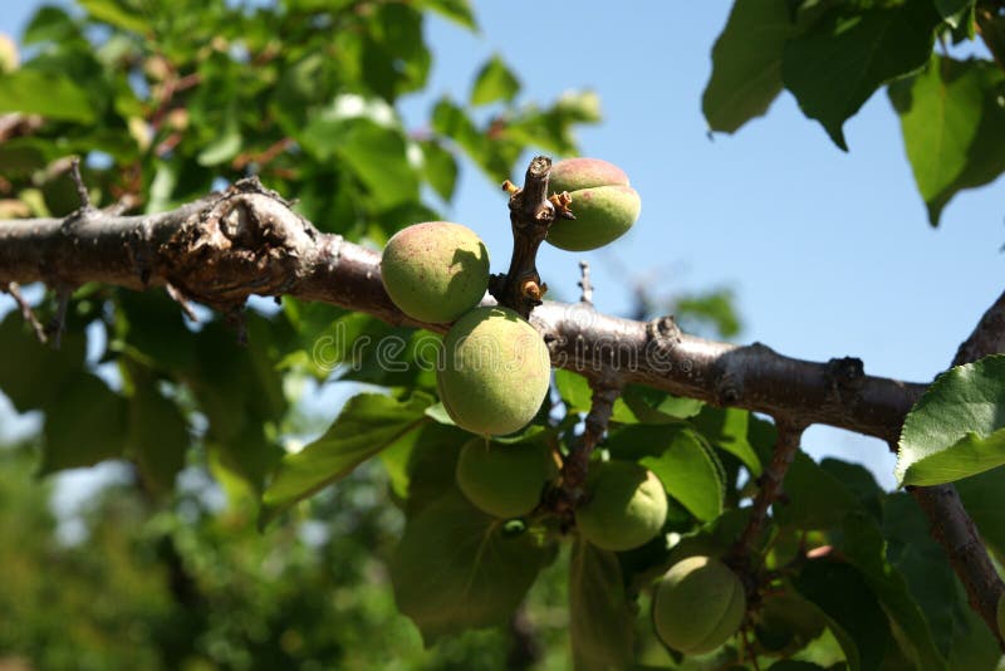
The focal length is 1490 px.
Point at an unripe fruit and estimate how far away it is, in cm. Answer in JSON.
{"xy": [493, 372], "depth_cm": 39.7}
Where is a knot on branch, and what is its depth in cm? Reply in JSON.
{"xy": [239, 248], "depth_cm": 46.8}
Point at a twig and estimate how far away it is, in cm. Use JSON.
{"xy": [526, 239], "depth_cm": 42.4}
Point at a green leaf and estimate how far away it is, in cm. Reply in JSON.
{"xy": [343, 447], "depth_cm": 50.9}
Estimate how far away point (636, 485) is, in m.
0.48
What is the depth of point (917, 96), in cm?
59.9
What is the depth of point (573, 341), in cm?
46.0
